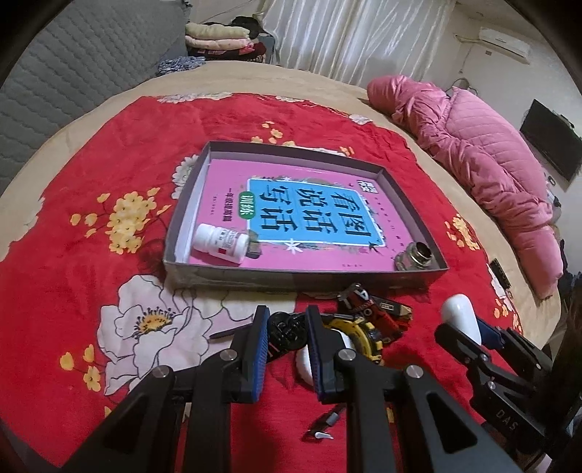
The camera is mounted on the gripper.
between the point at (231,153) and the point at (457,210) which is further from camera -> the point at (457,210)
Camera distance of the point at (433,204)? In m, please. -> 0.395 metres
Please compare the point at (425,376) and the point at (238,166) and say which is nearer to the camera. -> the point at (425,376)
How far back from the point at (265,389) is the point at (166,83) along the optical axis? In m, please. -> 0.434 metres
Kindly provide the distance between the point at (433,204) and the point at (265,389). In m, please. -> 0.460 metres
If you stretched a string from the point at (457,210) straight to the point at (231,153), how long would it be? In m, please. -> 0.535 metres
